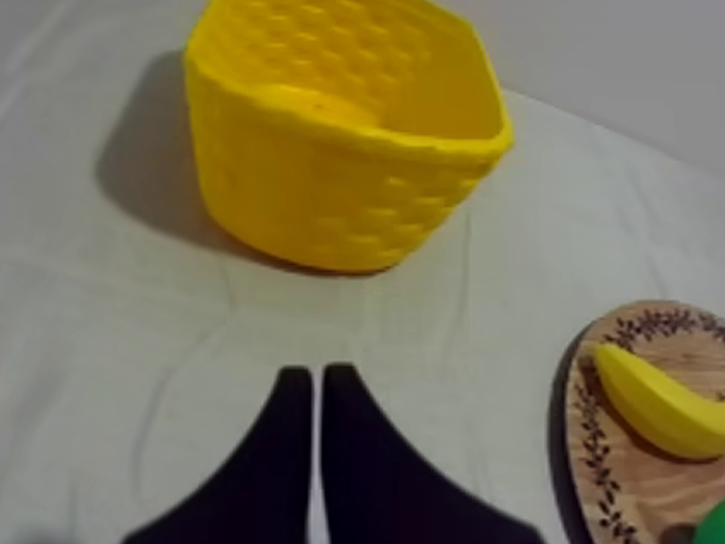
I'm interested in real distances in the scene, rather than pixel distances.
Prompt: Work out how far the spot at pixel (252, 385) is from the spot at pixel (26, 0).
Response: Around 46.6 centimeters

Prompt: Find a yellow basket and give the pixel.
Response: (332, 199)

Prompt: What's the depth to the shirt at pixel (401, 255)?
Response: Not in the image

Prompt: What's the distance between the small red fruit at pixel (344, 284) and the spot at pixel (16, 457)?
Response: No small red fruit in this image

